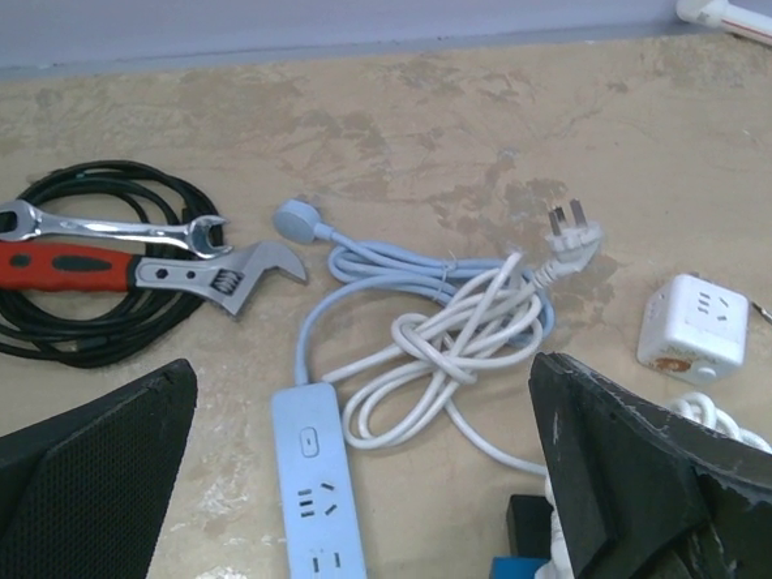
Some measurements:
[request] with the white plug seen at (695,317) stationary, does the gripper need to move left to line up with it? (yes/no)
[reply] No
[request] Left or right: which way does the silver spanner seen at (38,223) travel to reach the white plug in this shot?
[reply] Right
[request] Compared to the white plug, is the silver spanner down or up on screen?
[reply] Up
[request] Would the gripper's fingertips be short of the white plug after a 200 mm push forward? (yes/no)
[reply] No
